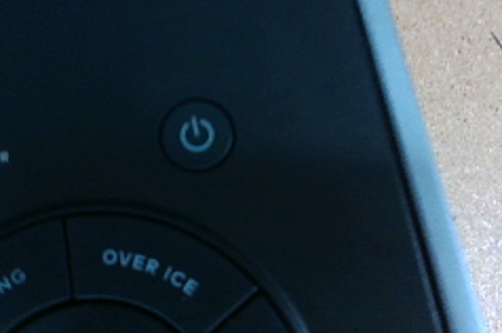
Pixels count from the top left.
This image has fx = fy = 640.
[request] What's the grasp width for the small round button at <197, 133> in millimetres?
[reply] 11
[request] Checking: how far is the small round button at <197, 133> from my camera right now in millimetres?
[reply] 106
